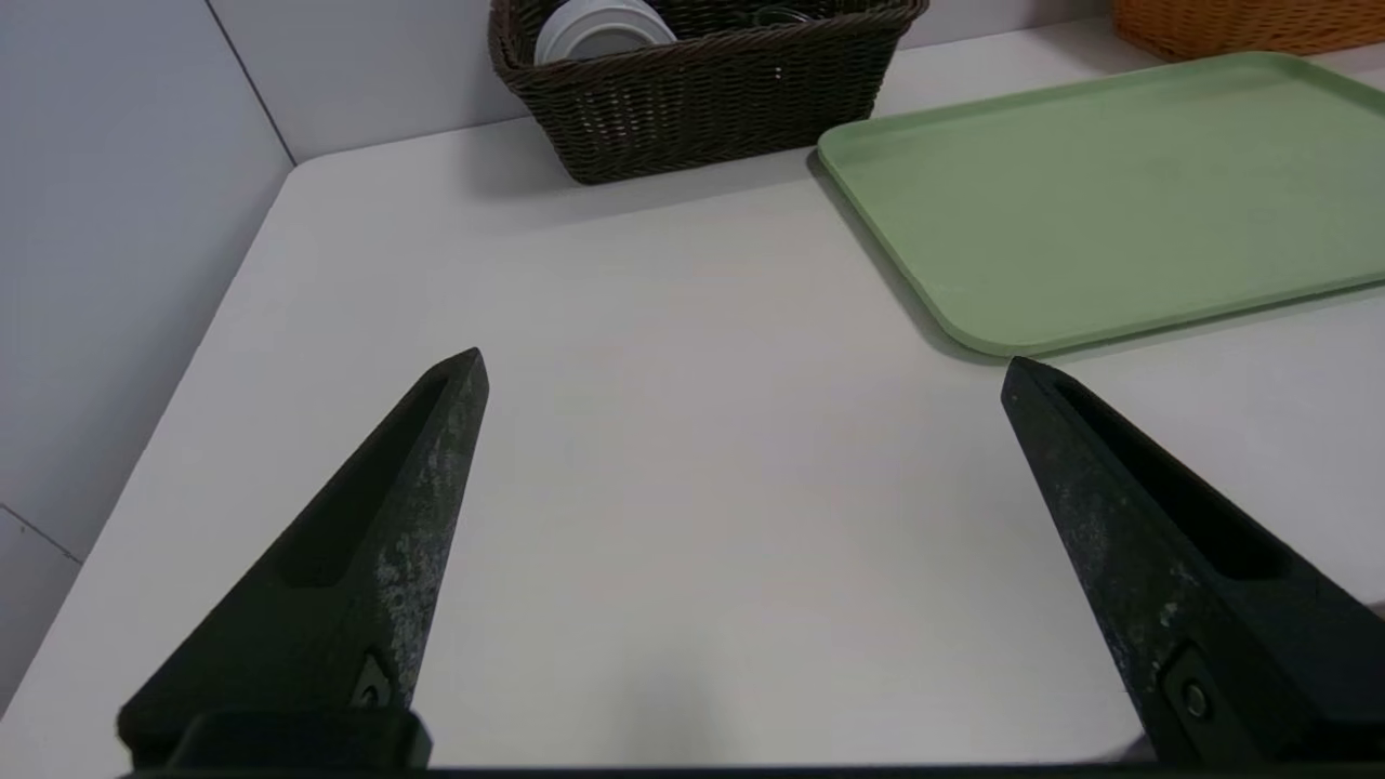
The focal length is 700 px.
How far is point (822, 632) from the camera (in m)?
0.252
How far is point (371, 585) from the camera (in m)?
0.077
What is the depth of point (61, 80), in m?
0.393
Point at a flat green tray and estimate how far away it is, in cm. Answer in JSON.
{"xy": [1082, 184], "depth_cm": 44.1}
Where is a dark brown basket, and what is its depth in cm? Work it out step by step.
Pixel: (714, 103)
Opposite edges: (511, 92), (878, 92)
Span in the image = 878 − 511 = 367 px
Actual span ≈ 25.6 cm
Depth = focal length × actual span / span in the image = 700 × 25.6 / 367 = 48.8 cm
